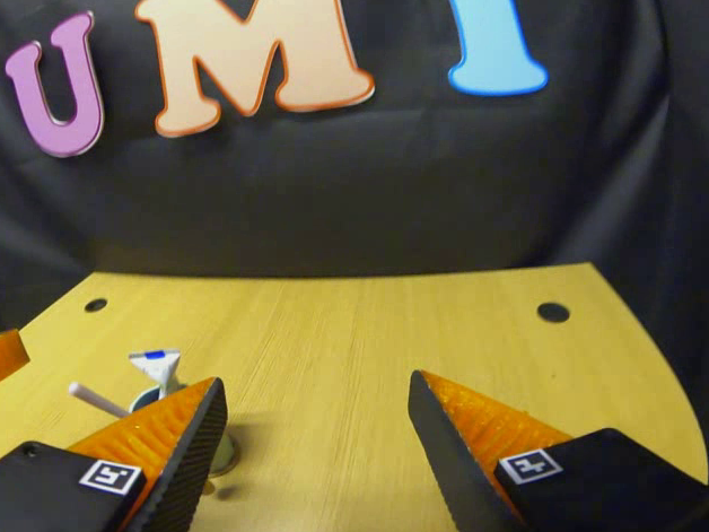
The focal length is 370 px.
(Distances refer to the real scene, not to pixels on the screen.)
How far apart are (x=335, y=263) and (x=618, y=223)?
0.547 metres

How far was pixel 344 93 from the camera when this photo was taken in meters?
0.480

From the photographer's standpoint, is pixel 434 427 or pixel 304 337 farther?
pixel 304 337

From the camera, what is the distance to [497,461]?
8.5cm

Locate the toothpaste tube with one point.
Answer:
(155,368)

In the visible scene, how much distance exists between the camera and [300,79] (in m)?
0.471

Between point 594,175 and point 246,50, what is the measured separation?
0.627 meters

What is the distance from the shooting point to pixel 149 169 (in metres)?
0.564

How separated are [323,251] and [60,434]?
0.560m

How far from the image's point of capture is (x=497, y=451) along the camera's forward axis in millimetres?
91

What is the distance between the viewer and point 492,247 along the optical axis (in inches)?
24.29

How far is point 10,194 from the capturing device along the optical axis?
479 mm

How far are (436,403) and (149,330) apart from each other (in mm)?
573

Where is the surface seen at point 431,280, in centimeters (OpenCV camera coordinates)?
(13.9, 3.1, 63.6)

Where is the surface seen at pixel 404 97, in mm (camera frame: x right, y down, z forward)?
(81, -279, 479)

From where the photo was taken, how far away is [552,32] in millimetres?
383

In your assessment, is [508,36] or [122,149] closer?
[508,36]

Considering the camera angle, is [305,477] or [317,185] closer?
[305,477]
